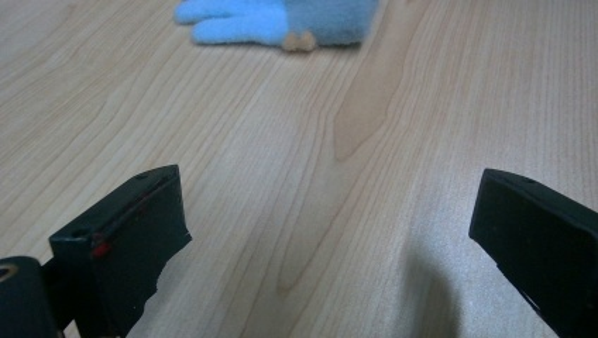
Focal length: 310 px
depth at pixel 165,193: 7.9 centimetres
pixel 202,172 depth value: 13.6 centimetres
distance from camera to pixel 89,168: 14.2 centimetres
